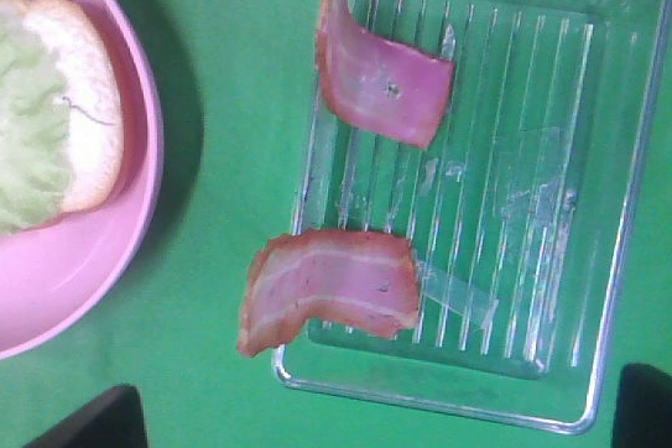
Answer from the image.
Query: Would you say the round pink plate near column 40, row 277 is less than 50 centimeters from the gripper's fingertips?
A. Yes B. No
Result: A.
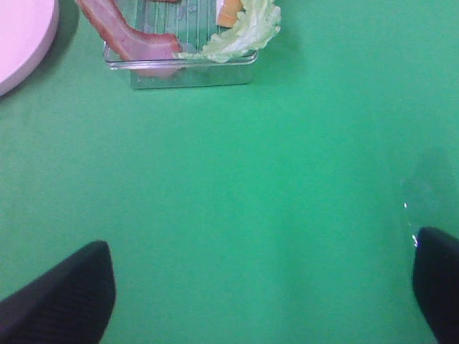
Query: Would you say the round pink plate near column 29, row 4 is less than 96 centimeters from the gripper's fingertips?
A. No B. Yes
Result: B.
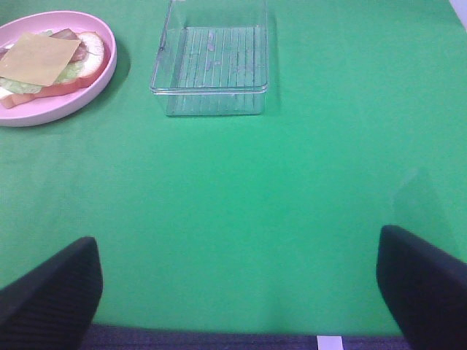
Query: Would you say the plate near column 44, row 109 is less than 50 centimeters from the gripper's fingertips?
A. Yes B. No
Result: A.
